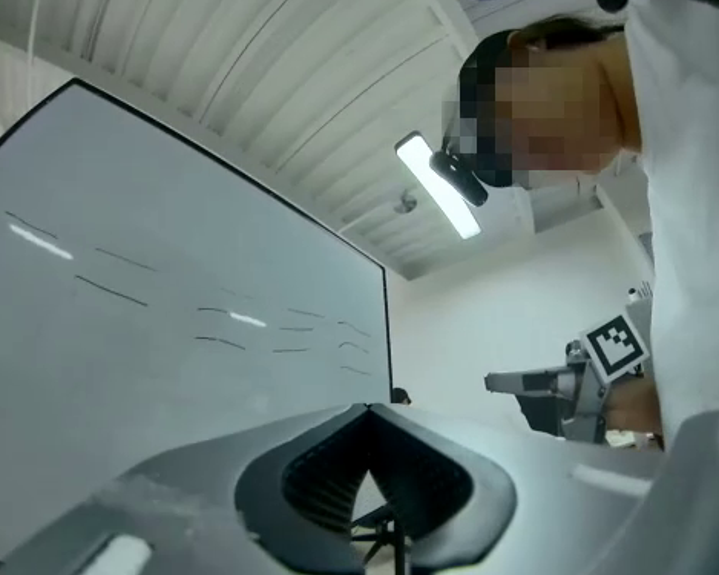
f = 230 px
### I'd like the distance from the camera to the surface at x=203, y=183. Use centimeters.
~45.9 centimeters

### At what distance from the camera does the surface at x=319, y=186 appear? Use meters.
~2.031 meters

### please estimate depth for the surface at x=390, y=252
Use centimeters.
~300.7 centimeters

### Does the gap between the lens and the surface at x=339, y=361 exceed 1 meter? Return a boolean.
false

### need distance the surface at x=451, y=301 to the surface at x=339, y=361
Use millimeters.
~2434 millimeters

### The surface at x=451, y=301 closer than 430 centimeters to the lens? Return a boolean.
true

